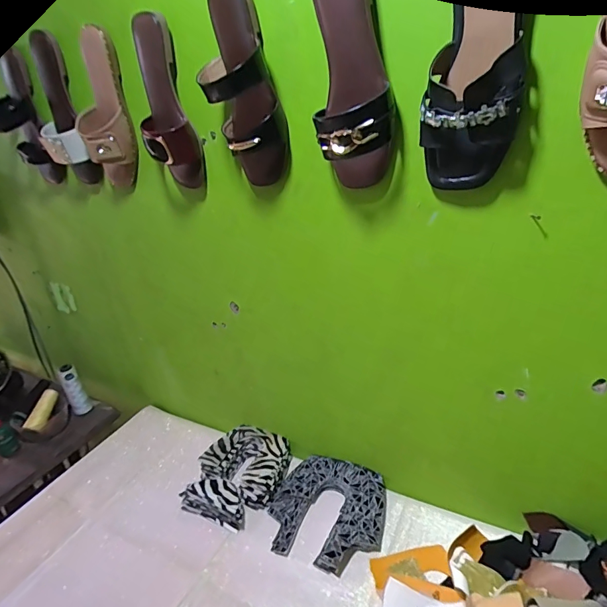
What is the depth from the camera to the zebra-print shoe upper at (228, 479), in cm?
81.3
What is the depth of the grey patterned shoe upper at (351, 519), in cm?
72.0
